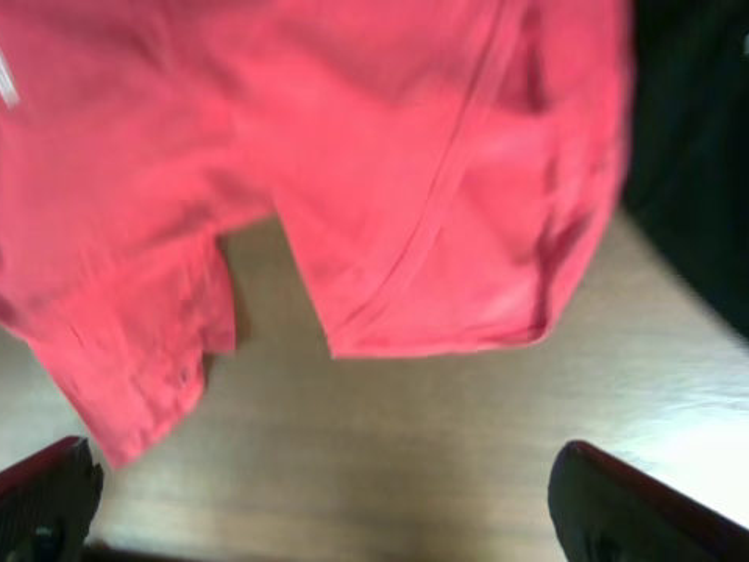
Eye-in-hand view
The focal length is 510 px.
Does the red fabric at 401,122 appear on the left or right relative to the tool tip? right
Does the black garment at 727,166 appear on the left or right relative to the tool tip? right
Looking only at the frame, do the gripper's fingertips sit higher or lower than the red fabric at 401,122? lower
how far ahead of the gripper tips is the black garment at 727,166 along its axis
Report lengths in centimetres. 21.3 cm
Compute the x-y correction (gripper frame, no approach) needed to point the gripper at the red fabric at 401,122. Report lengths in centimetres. right: 5.0 cm, up: 2.7 cm
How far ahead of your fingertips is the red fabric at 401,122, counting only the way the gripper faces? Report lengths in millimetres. 276 mm
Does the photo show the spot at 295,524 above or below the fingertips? below
